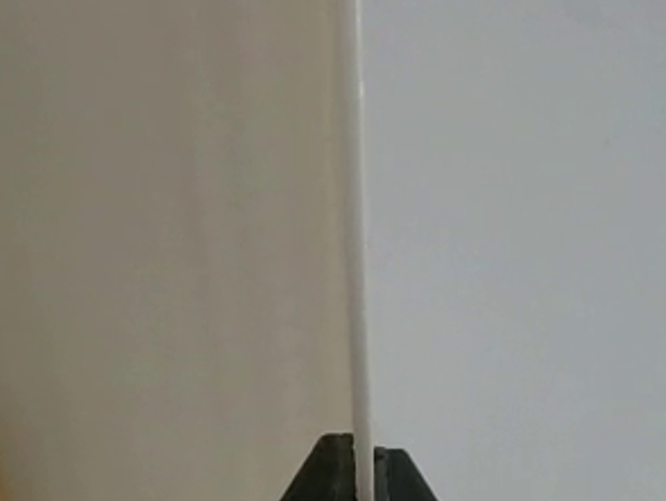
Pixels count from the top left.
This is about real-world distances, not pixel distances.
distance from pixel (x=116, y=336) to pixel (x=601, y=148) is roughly 46.3 cm
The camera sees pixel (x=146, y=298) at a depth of 20.9 cm.
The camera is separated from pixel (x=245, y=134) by 19.2 cm.
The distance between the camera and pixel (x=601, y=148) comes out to 60.4 cm.
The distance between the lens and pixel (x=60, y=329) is 21.2 cm.
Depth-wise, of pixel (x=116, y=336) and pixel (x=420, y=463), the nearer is pixel (x=116, y=336).
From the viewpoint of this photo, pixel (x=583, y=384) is 65.4 cm away.
